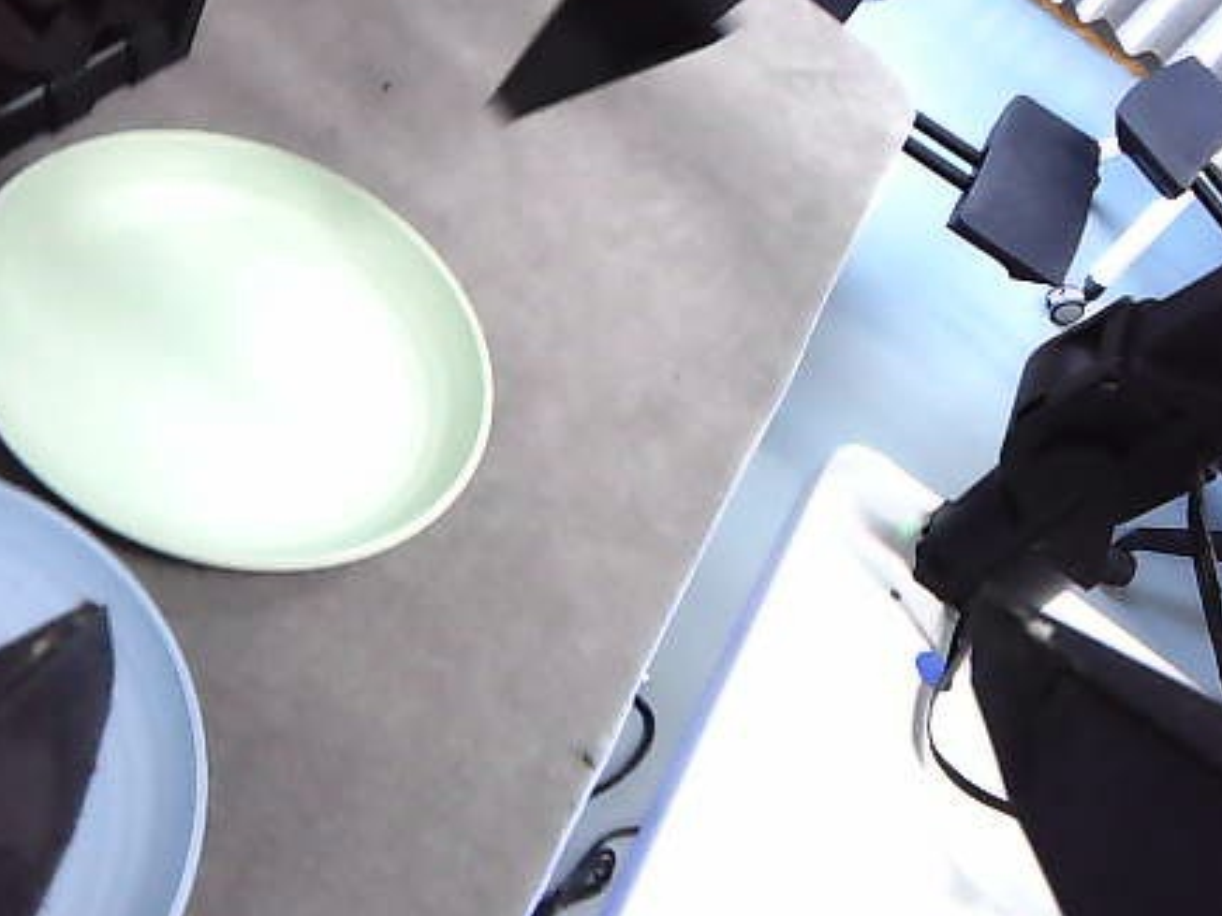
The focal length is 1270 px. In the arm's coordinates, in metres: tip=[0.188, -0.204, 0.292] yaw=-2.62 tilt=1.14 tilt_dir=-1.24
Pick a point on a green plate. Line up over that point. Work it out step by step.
Green plate: pixel (214, 338)
Going straight down, the gripper lands: below the picture
Offset right in the picture ≈ -0.026 m
Offset up in the picture ≈ 0.277 m
Picture right, in the arm's axes = (cos(yaw), sin(yaw)) = (cos(-2.62), sin(-2.62)) = (-0.867, -0.498)
Picture up, in the arm's axes = (-sin(yaw), cos(yaw)) = (0.498, -0.867)
Move = offset right × picture right + offset up × picture up = -0.026 × (-0.867, -0.498) + 0.277 × (0.498, -0.867) = (0.160, -0.227) m
New position = tip + move = (0.188, -0.204) + (0.160, -0.227) = (0.348, -0.431) m
Distance to move = √(0.160² + (-0.227)²) = 0.278 m
Already lined up (within 0.02 m)? 0.278 ≥ 0.02, so no
